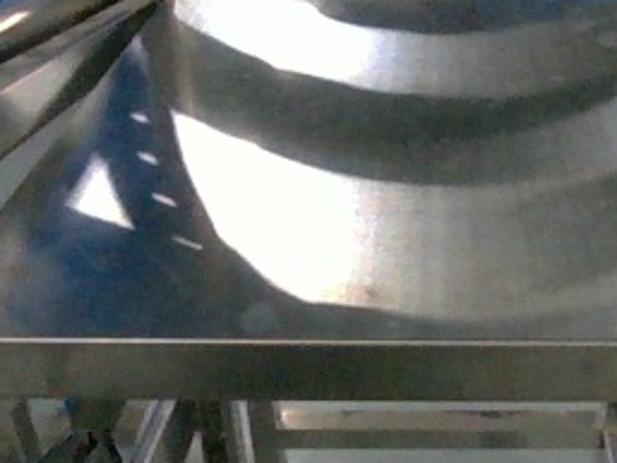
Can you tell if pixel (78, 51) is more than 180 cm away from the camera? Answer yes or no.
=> No
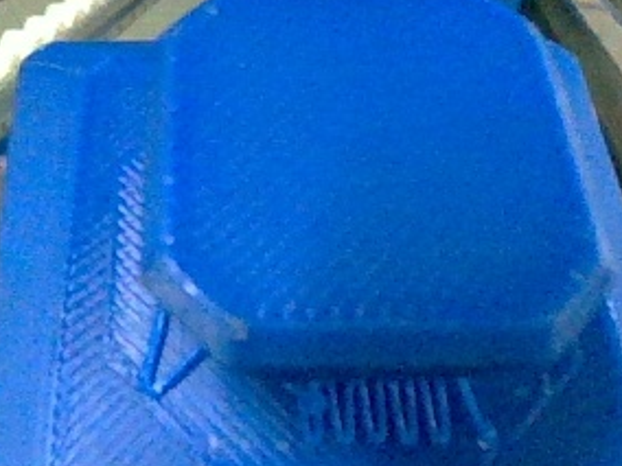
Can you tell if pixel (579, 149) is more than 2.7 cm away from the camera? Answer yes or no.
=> Yes
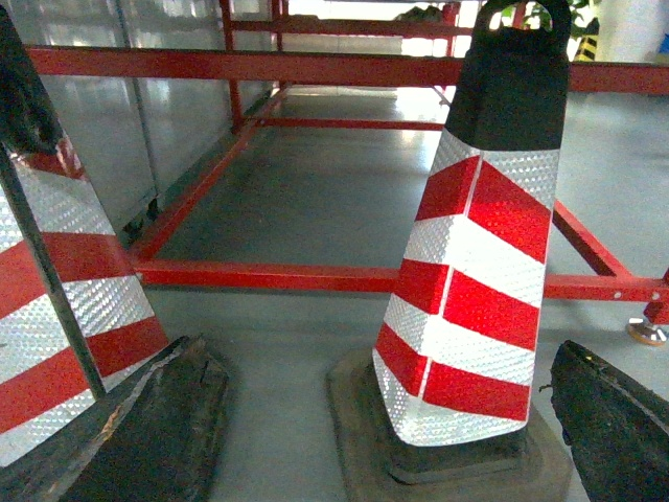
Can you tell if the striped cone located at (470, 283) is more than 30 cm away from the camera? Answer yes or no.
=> Yes
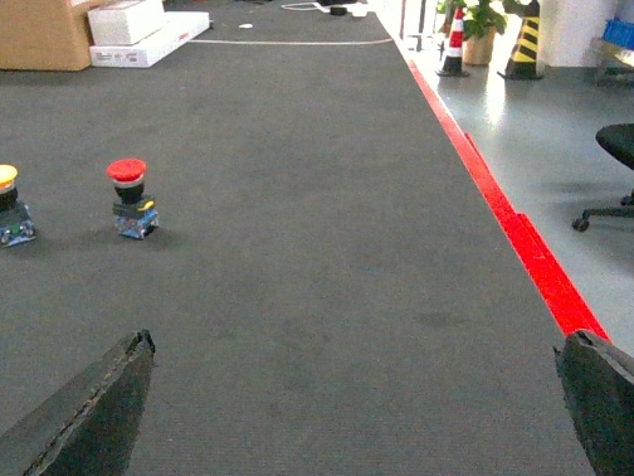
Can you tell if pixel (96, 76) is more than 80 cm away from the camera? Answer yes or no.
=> Yes
